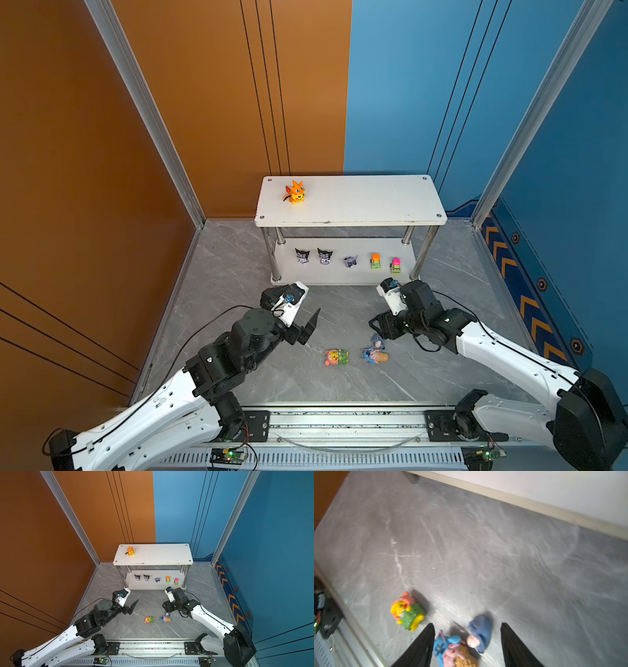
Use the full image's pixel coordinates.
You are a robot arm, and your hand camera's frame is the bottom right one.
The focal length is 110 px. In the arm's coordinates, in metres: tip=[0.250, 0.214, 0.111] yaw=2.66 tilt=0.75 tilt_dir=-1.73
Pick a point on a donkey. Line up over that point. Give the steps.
Donkey: pixel (480, 634)
Spot straight below the gripper: (484, 612)
Gap right in the image ≈ -0.004 m
Gap up in the image ≈ -0.023 m
Image right, in the arm's axes = (cos(yaw), sin(yaw)) = (cos(2.66), sin(2.66)) = (-0.886, 0.463)
Image up, in the arm's axes = (-sin(yaw), cos(yaw)) = (-0.463, -0.886)
Move = gap right × image right + gap up × image up = -0.004 × (-0.886, 0.463) + (-0.023) × (-0.463, -0.886) = (0.014, 0.019) m
Target = tip + move = (0.250, 0.214) + (0.014, 0.019) = (0.264, 0.233) m
Distance to move = √(0.014² + 0.019²) = 0.024 m
Lined up before moving (within 0.02 m)? 0.024 ≥ 0.02, so no
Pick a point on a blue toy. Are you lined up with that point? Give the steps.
Blue toy: pixel (448, 647)
Spot straight below the gripper: (484, 612)
Gap right in the image ≈ -0.052 m
Gap up in the image ≈ -0.045 m
Image right, in the arm's axes = (cos(yaw), sin(yaw)) = (cos(2.66), sin(2.66)) = (-0.886, 0.463)
Image up, in the arm's axes = (-sin(yaw), cos(yaw)) = (-0.463, -0.886)
Move = gap right × image right + gap up × image up = -0.052 × (-0.886, 0.463) + (-0.045) × (-0.463, -0.886) = (0.067, 0.016) m
Target = tip + move = (0.250, 0.214) + (0.067, 0.016) = (0.317, 0.230) m
Distance to move = √(0.067² + 0.016²) = 0.069 m
Lined up (within 0.02 m)? 0.069 ≥ 0.02, so no
